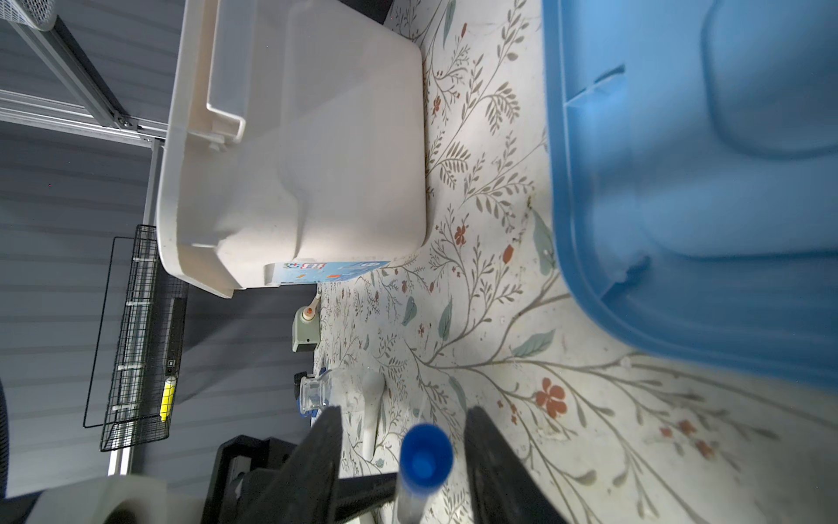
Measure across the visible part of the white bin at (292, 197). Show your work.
True size ≈ 17.3 cm
Edges: (165, 148), (424, 148)
Size in pixels = 424 − 165 = 259 px
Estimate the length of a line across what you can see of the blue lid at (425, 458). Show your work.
True size ≈ 1.5 cm
Edges: (400, 456), (452, 462)
Size in pixels = √((452 − 400)² + (462 − 456)²) = 52 px
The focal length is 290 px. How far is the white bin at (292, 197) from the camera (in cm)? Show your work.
Depth = focal length × true size / size in pixels = 290 × 17.3 / 259 = 19.4 cm
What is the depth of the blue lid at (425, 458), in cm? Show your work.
Depth = focal length × true size / size in pixels = 290 × 1.5 / 52 = 8.4 cm
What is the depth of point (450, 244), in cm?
21.5
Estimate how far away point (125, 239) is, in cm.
65.2
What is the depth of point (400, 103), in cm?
24.5
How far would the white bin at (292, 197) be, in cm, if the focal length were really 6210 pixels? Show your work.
Depth = focal length × true size / size in pixels = 6210 × 17.3 / 259 = 414.8 cm
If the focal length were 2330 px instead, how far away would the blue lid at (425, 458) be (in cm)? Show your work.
Depth = focal length × true size / size in pixels = 2330 × 1.5 / 52 = 67.2 cm
